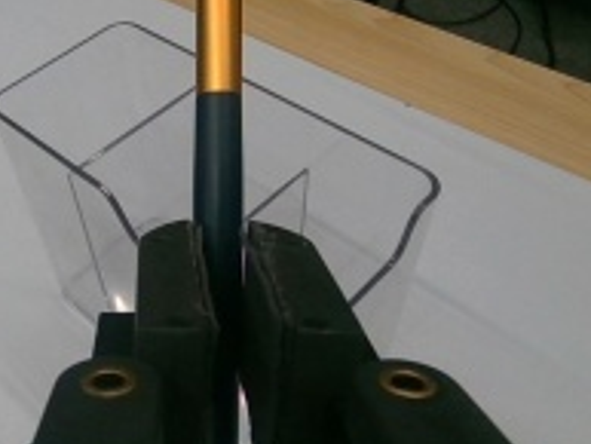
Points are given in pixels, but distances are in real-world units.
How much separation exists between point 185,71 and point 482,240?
0.501ft

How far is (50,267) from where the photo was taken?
0.936 ft

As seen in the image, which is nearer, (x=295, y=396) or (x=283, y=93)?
(x=295, y=396)

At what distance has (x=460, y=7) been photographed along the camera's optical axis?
5.659 ft

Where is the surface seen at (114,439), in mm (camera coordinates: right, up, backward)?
(-17, -20, -59)

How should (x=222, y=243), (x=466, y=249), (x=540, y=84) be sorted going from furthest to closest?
(x=540, y=84) > (x=466, y=249) > (x=222, y=243)

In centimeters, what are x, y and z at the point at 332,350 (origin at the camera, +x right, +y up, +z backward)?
(0.4, -1.4, -7.4)

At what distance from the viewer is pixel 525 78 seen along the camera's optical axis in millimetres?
420

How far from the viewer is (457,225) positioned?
1.020 feet

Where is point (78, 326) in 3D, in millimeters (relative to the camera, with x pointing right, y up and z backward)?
(-90, -43, -266)

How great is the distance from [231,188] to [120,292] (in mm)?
143

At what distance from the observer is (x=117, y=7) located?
16.90 inches

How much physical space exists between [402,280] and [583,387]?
0.108m

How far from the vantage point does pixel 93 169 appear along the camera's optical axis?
19.3cm

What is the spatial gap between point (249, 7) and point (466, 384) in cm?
30.9

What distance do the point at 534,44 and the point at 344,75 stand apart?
1337 millimetres

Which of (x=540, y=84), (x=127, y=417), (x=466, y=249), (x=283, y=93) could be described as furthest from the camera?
(x=540, y=84)

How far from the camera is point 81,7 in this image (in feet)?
1.407

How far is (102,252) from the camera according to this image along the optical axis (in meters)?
0.208

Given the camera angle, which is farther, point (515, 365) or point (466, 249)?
point (466, 249)

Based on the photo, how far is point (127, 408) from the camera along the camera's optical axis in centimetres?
6.4

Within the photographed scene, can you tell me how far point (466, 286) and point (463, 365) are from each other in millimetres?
38
